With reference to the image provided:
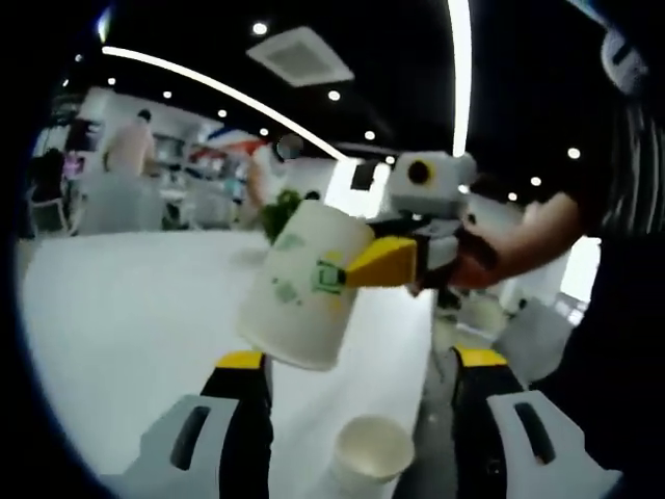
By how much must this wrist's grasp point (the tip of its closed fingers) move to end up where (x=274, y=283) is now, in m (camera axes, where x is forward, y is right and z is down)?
(-0.018, -0.038, -0.037)

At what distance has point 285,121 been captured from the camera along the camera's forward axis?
11.956 feet

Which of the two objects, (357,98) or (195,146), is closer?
(357,98)

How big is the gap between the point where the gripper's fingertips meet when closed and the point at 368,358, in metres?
0.36

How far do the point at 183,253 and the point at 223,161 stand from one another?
477.1cm

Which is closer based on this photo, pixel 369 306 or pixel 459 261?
pixel 459 261

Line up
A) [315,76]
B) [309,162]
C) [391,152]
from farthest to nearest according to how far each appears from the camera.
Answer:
[309,162], [391,152], [315,76]

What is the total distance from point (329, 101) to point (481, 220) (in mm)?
4222

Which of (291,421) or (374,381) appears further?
(374,381)

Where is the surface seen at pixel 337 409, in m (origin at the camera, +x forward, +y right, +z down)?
(0.283, -0.028, 0.238)

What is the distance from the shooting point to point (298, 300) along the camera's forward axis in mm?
102

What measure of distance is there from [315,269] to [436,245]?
87 millimetres

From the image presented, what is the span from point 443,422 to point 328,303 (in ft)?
1.06

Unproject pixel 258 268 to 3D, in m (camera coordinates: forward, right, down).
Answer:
(0.764, -0.358, 0.048)

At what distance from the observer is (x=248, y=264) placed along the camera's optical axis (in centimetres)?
76.4

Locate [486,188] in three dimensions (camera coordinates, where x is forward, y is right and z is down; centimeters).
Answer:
(466.3, 330.4, -167.7)

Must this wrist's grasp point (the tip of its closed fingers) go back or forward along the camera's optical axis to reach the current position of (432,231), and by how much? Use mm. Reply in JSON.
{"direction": "forward", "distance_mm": 39}

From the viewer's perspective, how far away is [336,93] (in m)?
2.38

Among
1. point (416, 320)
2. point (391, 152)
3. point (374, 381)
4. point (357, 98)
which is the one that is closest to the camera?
point (374, 381)

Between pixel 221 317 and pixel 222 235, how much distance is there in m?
0.79

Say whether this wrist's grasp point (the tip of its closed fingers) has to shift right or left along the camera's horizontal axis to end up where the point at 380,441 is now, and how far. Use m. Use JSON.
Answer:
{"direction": "right", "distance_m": 0.026}

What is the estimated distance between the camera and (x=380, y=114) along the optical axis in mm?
3305

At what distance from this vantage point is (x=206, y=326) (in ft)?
1.17

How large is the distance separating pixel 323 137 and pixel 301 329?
221.20 inches

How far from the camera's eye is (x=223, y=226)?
227.0 cm

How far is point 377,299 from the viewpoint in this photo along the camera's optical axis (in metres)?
0.81

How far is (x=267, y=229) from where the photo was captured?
80.6cm
